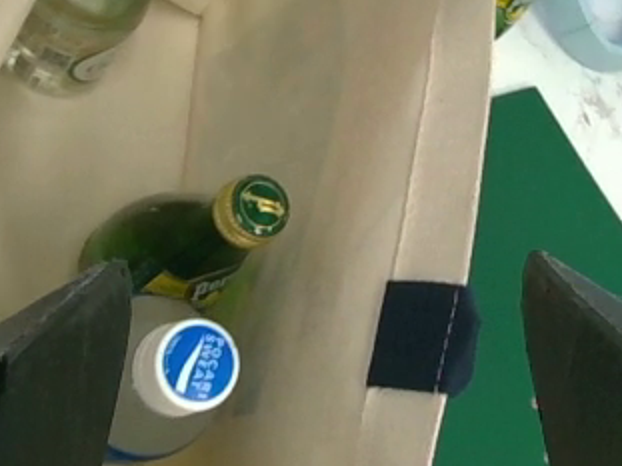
Operator: On screen, must the bag @ 309,51 move down or up to reach the blue label?
Robot: down
Operator: Consider the bag @ 309,51. Is the blue label to its right or its left in the image?
Robot: left
Operator: Look at the blue label. Is the bag @ 309,51 closer to the camera than that, or farther?
Robot: farther
